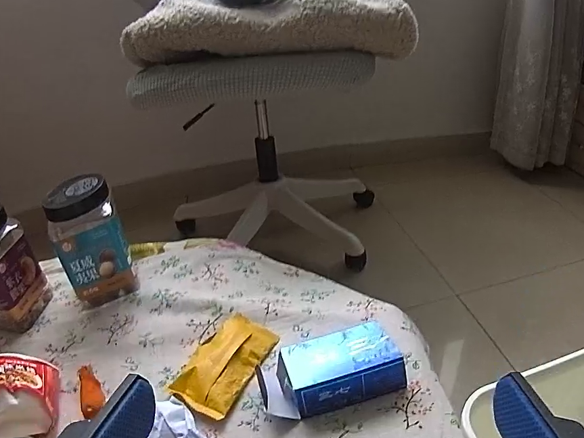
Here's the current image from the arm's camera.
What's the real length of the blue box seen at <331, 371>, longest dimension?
approx. 11.5 cm

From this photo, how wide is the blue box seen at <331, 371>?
approx. 7.1 cm

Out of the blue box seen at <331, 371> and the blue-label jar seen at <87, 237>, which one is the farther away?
the blue-label jar

